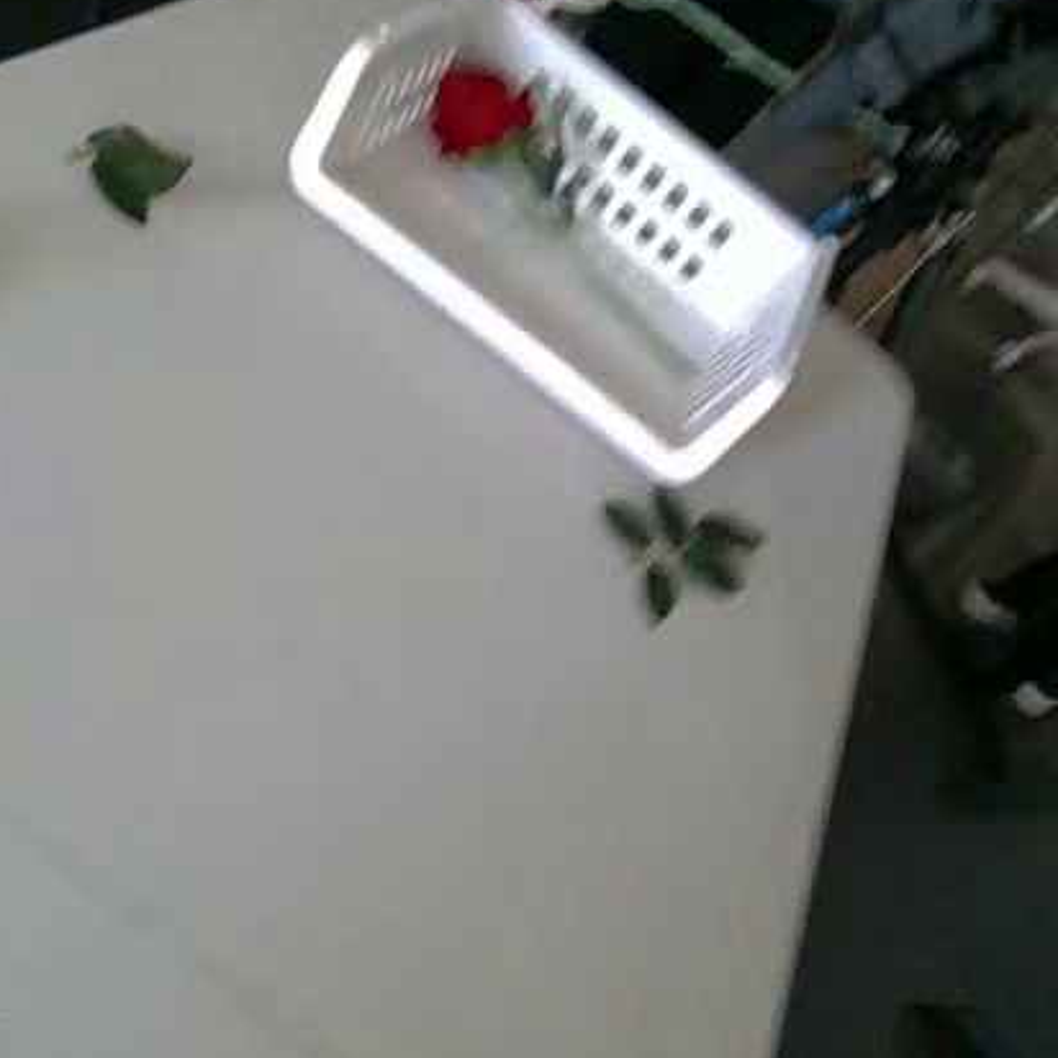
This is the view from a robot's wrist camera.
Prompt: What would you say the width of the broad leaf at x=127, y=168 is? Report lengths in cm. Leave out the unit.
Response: 4.9

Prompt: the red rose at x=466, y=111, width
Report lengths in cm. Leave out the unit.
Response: 8.3

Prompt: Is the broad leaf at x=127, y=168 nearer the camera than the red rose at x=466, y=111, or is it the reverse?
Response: broad leaf

